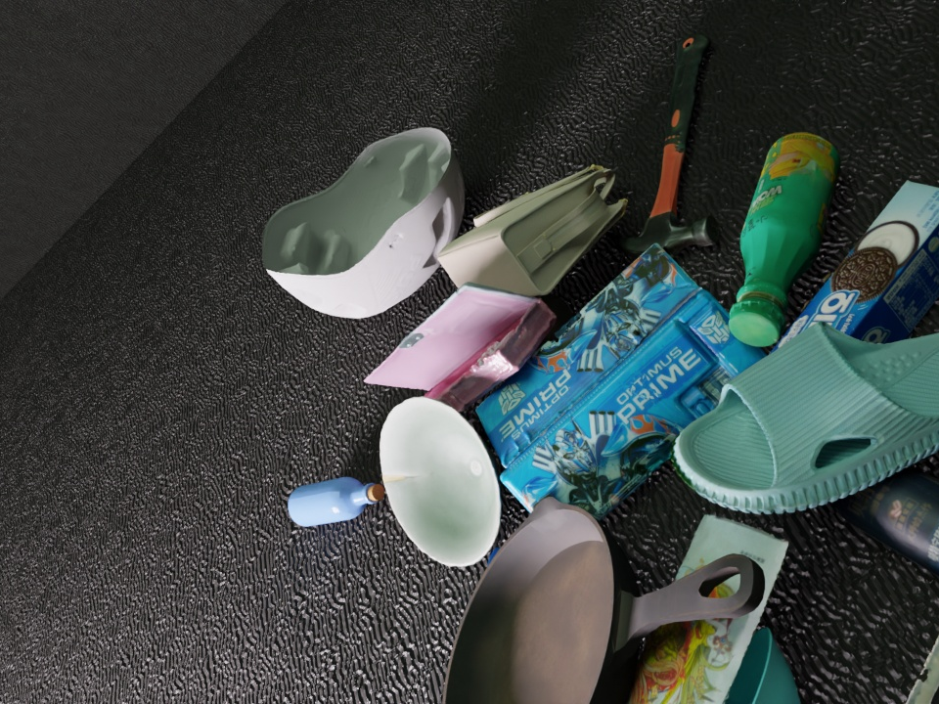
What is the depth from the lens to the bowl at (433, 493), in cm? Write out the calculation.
Edges: (401, 402), (481, 560)
Physical span parallel to the image plane ≈ 17.5 cm
Apparent span = √((481 − 401)² + (560 − 402)²) = 177 px
Focal length ≈ 900 px
Distance from the camera = focal length × physical span ÷ apparent span = 900 × 17.5 ÷ 177 = 89.0 cm
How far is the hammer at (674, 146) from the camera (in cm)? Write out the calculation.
Edges: (690, 37), (696, 246)
Physical span parallel to the image plane ≈ 23.2 cm
Apparent span = √((696 − 690)² + (246 − 37)²) = 209 px
Distance from the camera = focal length × physical span ÷ apparent span = 900 × 23.2 ÷ 209 = 99.9 cm
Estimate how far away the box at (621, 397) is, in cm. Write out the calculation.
Edges: (509, 493), (717, 300)
Physical span parallel to the image plane ≈ 24.9 cm
Apparent span = √((717 − 509)² + (493 − 300)²) = 284 px
Distance from the camera = focal length × physical span ÷ apparent span = 900 × 24.9 ÷ 284 = 78.9 cm
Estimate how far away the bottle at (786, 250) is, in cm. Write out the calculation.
Edges: (813, 134), (746, 344)
Physical span parallel to the image plane ≈ 19.0 cm
Apparent span = √((813 − 746)² + (344 − 134)²) = 220 px
Distance from the camera = focal length × physical span ÷ apparent span = 900 × 19.0 ÷ 220 = 77.7 cm
